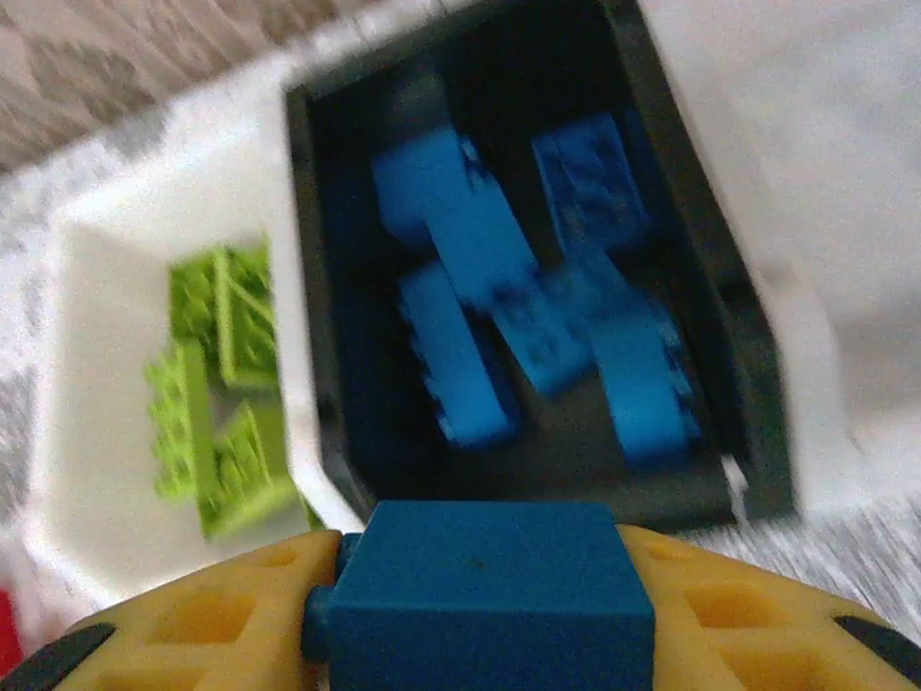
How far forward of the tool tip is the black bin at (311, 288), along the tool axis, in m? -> Approximately 0.097 meters.
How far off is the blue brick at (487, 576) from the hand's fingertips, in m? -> Approximately 0.029 meters.
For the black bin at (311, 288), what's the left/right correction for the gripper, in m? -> Left: 0.048 meters.
